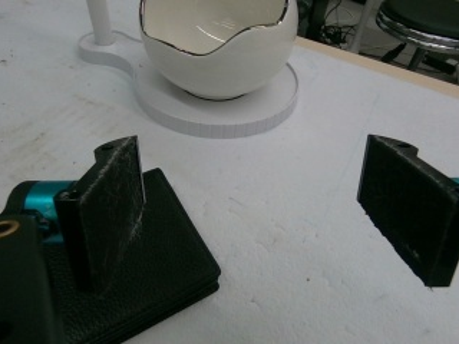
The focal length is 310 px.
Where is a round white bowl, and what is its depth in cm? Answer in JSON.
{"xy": [244, 45], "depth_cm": 22.3}
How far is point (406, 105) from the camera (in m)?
0.328
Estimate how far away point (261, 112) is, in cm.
28.1
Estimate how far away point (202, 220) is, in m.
0.214
